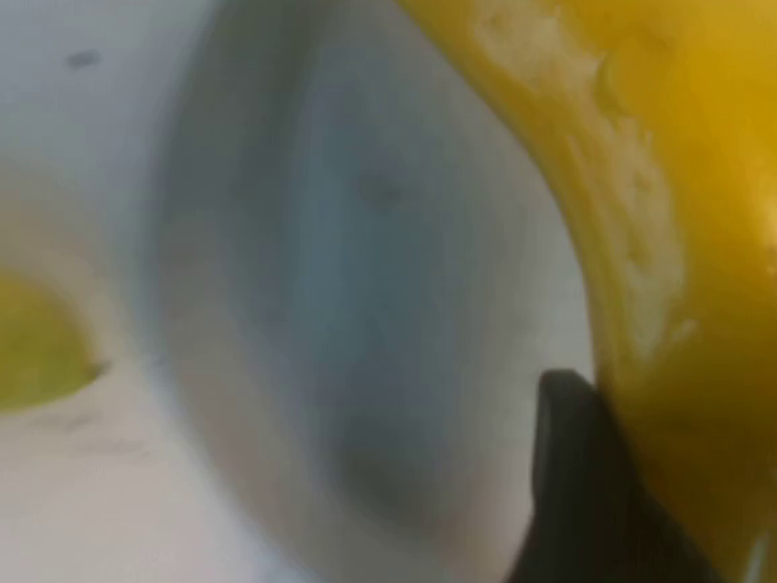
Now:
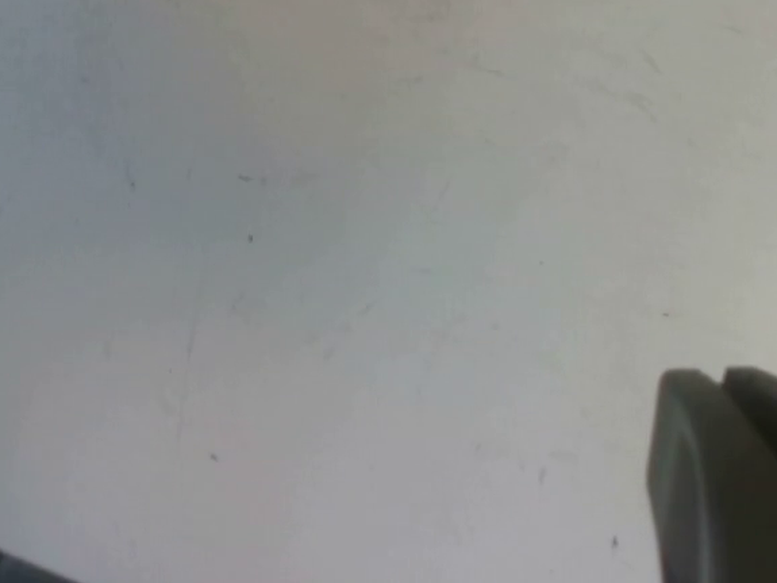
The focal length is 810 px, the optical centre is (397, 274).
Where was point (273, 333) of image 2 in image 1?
out of view
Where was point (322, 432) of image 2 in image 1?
out of view
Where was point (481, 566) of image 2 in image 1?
out of view
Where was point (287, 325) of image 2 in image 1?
out of view
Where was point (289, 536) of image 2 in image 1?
out of view
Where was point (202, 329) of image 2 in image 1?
out of view
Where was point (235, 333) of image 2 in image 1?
out of view
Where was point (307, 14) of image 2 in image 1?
out of view
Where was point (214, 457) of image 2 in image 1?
out of view
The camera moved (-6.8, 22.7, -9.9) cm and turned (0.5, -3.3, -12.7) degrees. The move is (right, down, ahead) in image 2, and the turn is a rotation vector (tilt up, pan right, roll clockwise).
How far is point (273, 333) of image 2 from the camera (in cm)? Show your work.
Same point in image 1: out of view, so can't triangulate
Estimated depth ≈ 31.8 cm
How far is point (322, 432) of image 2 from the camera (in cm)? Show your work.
Same point in image 1: out of view, so can't triangulate
Estimated depth ≈ 31.9 cm
